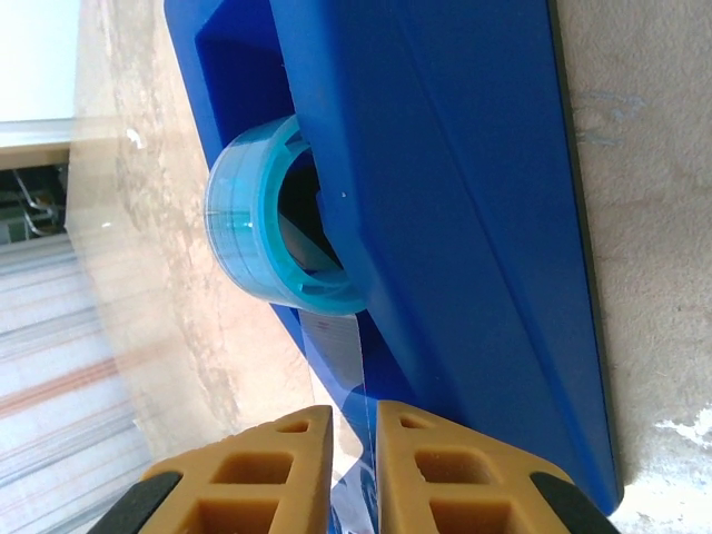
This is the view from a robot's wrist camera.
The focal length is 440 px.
What is the depth value of pixel (314, 60) (cm)? Digits only.
6.5

Report the depth value at the roll near (273, 217). [cm] Digits only.
7.2

Tell me the distance from the camera to pixel (358, 248). [cm] Digits only.
7.1

How much distance separates the camera from pixel (660, 295) (cm)? Digits only.
9.9

Camera-to-pixel (378, 209) range (cm)? Digits only.
6.9

